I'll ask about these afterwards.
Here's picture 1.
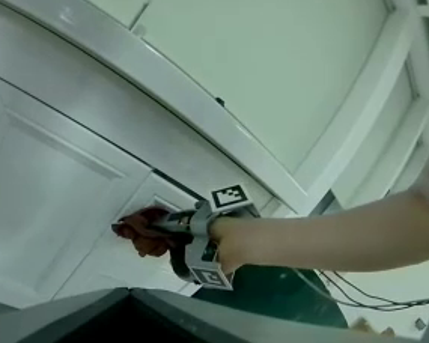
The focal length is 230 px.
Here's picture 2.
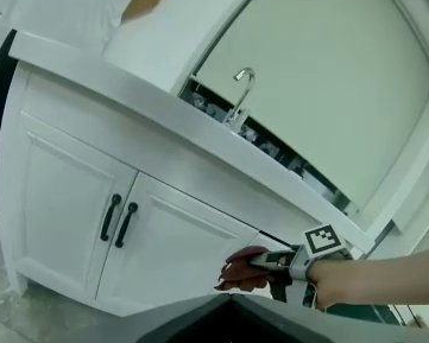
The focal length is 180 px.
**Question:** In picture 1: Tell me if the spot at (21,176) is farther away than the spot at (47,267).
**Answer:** No.

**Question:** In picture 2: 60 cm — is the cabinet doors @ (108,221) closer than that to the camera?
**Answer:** Yes.

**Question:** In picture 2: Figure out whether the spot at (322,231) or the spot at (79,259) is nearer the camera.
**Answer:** The spot at (322,231).

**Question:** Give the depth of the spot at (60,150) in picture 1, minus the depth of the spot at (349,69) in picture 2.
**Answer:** -61.5 cm.

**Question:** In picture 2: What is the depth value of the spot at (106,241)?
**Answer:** 36.5 cm.

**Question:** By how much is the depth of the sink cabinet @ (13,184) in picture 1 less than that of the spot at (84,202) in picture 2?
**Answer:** 7.1 cm.

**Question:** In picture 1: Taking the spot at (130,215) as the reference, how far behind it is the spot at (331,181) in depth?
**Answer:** 121.4 cm.

